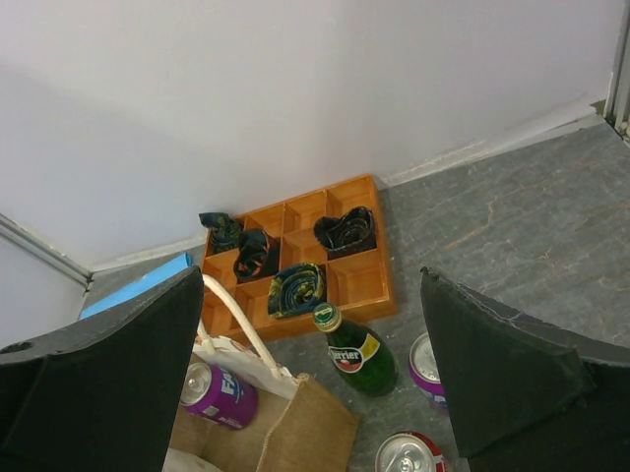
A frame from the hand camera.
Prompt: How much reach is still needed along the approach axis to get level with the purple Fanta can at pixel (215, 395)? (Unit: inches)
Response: 2.6 in from the fingertips.

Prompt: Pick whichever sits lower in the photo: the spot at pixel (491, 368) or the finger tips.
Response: The spot at pixel (491, 368) is lower in the photo.

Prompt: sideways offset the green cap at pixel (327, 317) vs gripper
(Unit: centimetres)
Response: Looks like 1.4 cm right.

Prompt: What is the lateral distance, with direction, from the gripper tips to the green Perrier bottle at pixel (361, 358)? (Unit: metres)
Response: Close to 0.052 m right.

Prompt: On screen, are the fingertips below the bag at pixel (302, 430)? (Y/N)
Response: N.

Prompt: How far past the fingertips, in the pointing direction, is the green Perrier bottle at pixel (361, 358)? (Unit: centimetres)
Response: 7.7 cm forward.

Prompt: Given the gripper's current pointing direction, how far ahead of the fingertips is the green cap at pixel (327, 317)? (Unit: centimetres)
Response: 9.4 cm from the fingertips.

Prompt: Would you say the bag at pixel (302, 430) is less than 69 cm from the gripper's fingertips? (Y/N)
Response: Y.

